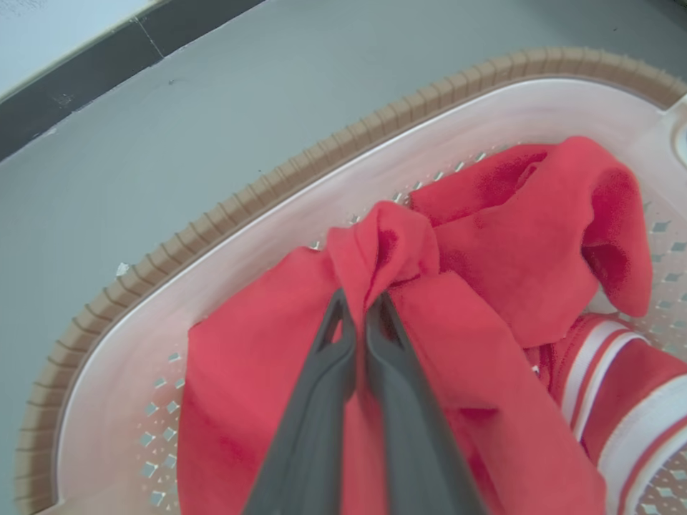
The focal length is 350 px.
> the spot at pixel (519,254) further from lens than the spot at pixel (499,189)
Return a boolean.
false
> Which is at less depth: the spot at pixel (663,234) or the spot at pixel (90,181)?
spot at pixel (663,234)
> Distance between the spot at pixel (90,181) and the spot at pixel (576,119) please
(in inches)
15.0
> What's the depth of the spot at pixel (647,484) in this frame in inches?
5.2
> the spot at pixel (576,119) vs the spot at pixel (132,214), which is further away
spot at pixel (132,214)
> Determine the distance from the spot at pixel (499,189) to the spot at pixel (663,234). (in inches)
3.1
